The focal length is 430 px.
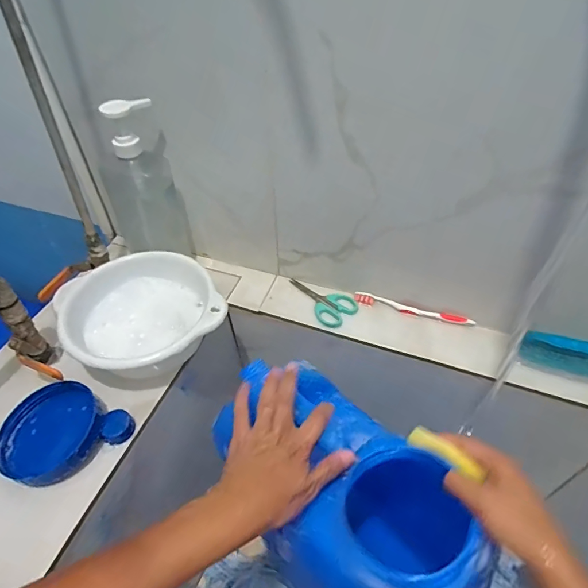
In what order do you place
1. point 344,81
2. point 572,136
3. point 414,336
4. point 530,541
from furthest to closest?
point 414,336 → point 344,81 → point 572,136 → point 530,541

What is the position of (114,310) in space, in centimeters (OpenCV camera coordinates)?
(-25.7, 2.3, 61.5)

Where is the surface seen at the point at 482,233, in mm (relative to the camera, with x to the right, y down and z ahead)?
(229, -73, 523)

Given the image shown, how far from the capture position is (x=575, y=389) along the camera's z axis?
0.560 metres

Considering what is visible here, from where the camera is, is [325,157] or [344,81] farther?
[325,157]

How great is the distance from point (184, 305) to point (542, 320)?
1.589ft

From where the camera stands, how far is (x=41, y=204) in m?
1.684

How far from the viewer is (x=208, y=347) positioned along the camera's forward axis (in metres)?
0.637

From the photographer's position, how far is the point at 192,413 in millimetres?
634

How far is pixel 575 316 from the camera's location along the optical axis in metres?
0.544

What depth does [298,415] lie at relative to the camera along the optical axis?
1.470 feet

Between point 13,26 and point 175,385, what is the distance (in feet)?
1.462

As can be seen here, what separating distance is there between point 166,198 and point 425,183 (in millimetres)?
356

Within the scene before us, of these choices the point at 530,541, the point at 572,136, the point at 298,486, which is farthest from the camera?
the point at 572,136

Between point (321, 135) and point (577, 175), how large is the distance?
27.8 cm

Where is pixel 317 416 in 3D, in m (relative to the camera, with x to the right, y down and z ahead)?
(0.024, 0.121, 0.426)

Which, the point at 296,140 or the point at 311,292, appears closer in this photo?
the point at 296,140

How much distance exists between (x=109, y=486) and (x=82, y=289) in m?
0.264

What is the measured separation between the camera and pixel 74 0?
52.5cm

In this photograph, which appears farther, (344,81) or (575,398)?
(575,398)

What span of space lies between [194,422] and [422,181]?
0.463m

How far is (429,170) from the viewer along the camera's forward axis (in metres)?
0.515

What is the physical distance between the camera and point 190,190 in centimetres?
66.3
